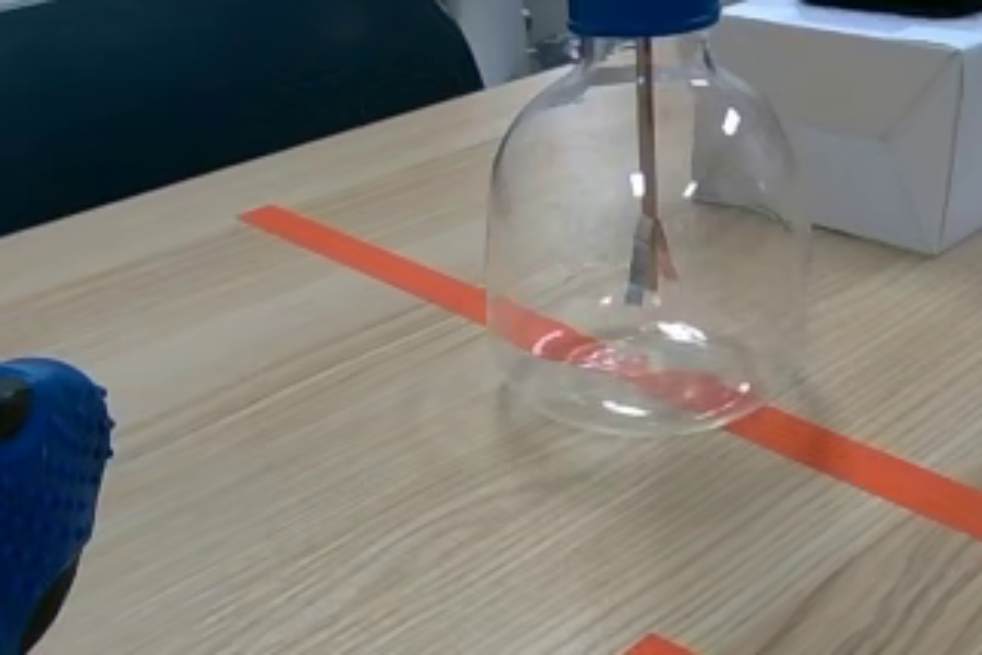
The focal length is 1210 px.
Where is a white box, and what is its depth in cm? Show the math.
Pixel: (928, 127)
Edges: (930, 23), (949, 243)
Size in pixels = sqrt((949 - 930)^2 + (243 - 23)^2) = 221 px
Real size ≈ 7.9 cm
Depth = focal length * real size / size in pixels = 1210 * 7.9 / 221 = 43.3 cm
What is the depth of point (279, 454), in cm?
34.9
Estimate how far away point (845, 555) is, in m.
0.292
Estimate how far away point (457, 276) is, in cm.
45.5
